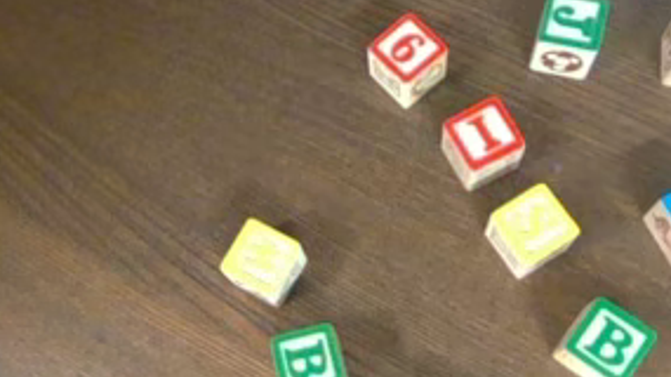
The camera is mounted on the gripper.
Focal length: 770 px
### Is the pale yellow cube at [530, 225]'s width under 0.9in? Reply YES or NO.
NO.

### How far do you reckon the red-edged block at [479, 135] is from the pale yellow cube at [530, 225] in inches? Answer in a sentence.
Measured in 3D, the distance from the red-edged block at [479, 135] to the pale yellow cube at [530, 225] is 2.0in.

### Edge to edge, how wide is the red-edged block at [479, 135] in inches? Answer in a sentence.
The real-world width of the red-edged block at [479, 135] is close to 1.5in.

